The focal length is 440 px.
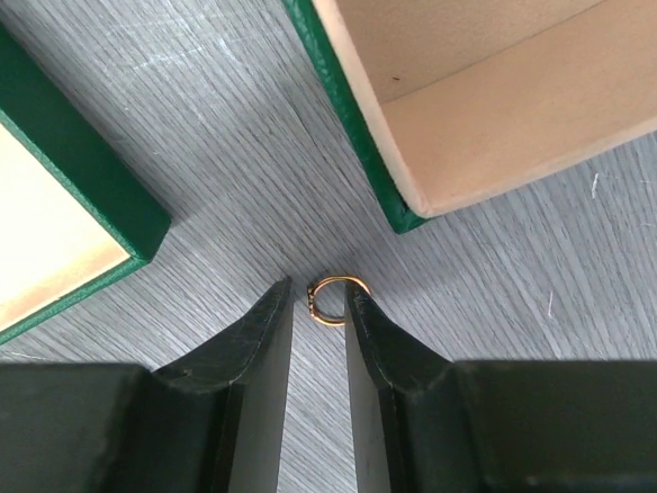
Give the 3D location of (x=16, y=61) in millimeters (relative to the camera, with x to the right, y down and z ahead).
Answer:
(-74, -44, 103)

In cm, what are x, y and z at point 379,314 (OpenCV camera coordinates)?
(1.3, 1.7, 11.2)

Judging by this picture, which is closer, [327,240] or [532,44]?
[532,44]

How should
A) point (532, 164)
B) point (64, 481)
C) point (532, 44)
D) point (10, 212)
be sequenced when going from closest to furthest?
point (64, 481) < point (532, 164) < point (532, 44) < point (10, 212)

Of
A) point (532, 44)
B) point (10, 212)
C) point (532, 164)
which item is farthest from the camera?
point (10, 212)

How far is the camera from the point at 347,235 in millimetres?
140

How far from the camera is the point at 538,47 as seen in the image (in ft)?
0.324

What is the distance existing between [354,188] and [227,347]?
0.063 metres

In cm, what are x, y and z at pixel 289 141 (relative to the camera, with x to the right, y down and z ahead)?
(-1.1, -2.9, 12.3)

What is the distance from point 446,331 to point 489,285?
0.024 metres

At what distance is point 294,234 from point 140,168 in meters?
0.049

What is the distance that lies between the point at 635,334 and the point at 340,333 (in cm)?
11.4

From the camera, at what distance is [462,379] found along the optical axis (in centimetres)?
3.5

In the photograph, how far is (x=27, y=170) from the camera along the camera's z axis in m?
0.120

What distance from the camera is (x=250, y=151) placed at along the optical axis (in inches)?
4.87

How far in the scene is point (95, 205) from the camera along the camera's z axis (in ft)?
0.347

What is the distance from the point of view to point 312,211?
0.441 ft

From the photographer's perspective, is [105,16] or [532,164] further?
[105,16]

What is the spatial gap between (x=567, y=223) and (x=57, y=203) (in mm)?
156

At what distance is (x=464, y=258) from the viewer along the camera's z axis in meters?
0.147

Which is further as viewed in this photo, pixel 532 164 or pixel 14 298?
pixel 14 298

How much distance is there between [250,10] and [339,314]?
3.90 inches

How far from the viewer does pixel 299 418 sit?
0.614ft
